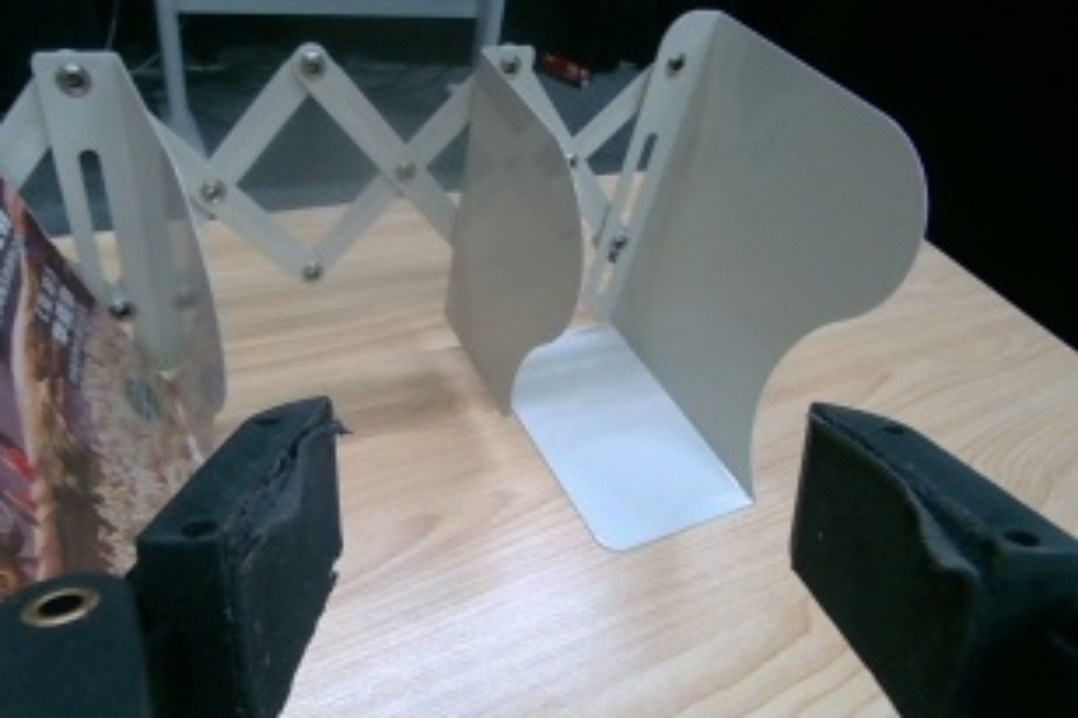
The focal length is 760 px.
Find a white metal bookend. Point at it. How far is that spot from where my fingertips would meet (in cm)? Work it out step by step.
Where the fingertips would meet: pixel (558, 461), depth: about 11.4 cm
White metal bookend: pixel (764, 243), depth: about 32.0 cm
Ahead = object depth - fingertip depth = 32.0 - 11.4 = 20.6 cm
Right of the fingertips: about 10.5 cm
Down from the fingertips: about -7.8 cm
Straight-line distance = sqrt(ahead^2 + right^2 + down^2) = sqrt(20.6^2 + 10.5^2 + (-7.8)^2) = 24.4 cm
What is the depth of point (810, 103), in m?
0.28
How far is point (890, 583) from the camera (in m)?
0.08
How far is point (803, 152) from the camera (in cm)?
29.3
